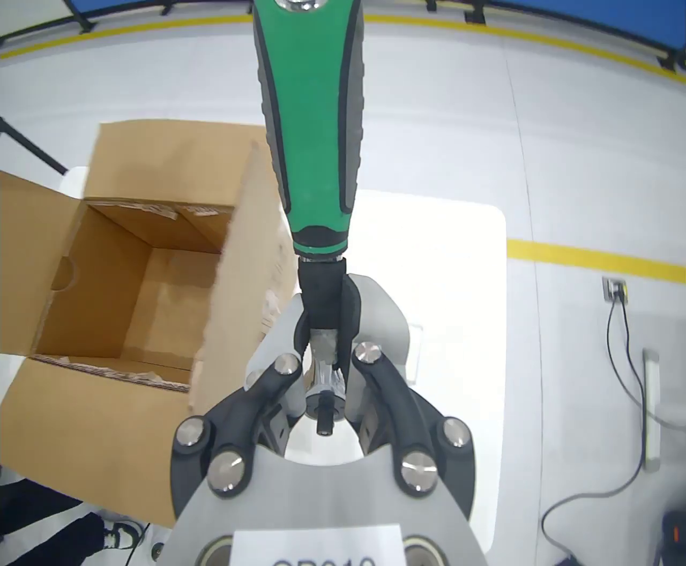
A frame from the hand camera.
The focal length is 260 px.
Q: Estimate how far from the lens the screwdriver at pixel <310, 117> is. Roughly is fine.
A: About 67 mm.
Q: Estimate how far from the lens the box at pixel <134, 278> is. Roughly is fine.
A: About 472 mm.
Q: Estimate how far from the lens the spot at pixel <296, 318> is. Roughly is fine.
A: About 108 mm.
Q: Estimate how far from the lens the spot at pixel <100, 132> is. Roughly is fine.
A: About 372 mm.
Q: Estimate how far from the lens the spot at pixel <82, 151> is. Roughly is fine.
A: About 1481 mm.
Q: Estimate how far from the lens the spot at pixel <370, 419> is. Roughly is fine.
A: About 85 mm.
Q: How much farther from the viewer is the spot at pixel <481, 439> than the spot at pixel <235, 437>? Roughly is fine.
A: About 322 mm.
